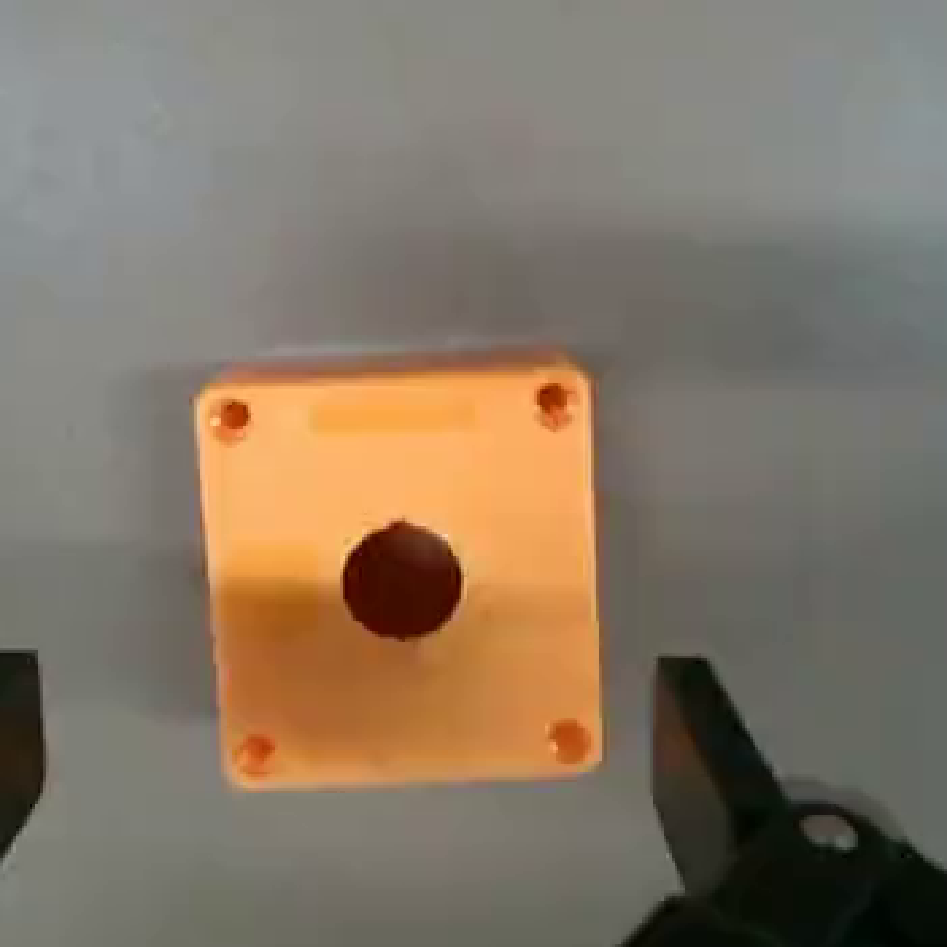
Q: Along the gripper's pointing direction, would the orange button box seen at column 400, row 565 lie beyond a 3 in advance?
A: no
